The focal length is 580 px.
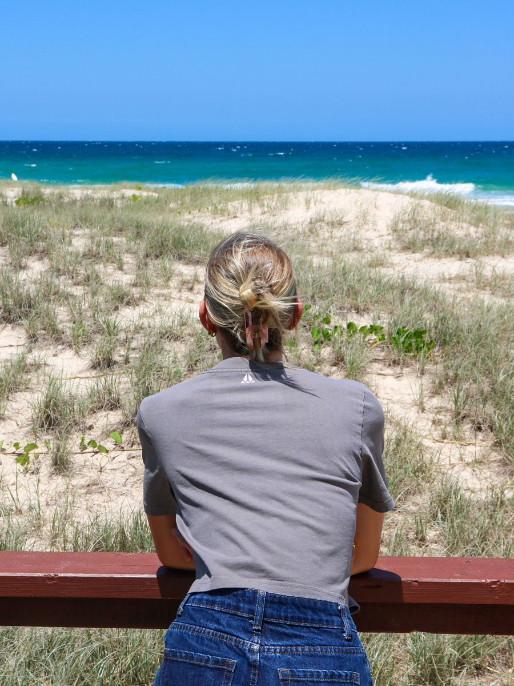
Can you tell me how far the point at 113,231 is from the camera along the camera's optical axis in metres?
6.99

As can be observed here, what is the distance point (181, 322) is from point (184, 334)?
13 centimetres

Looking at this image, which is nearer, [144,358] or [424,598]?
[424,598]

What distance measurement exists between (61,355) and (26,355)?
25 cm

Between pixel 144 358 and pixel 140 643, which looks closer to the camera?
pixel 140 643

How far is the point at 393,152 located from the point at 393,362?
73.0 meters

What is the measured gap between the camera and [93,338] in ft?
14.8

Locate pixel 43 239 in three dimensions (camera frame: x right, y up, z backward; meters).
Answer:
(-2.36, 1.14, -6.40)

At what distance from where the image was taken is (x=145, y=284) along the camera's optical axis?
5352 millimetres

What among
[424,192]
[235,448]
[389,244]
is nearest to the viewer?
[235,448]

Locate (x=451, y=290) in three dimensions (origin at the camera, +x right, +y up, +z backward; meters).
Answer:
(2.02, 0.54, -6.04)

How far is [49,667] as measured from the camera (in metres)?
1.89

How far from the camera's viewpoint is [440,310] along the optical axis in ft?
16.2

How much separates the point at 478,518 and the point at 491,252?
5.55m

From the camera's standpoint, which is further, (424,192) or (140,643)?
(424,192)

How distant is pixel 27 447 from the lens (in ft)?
10.6

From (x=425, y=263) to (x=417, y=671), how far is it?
5787 millimetres

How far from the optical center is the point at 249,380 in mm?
1304

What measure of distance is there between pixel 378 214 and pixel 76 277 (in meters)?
5.50

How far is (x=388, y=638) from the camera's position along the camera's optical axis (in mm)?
2080

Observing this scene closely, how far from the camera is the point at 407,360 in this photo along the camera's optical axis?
14.2 ft

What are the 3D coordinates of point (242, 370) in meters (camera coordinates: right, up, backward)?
(-0.03, -0.06, -1.33)

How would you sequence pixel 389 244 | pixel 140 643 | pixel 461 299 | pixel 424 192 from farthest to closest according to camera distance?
pixel 424 192 → pixel 389 244 → pixel 461 299 → pixel 140 643
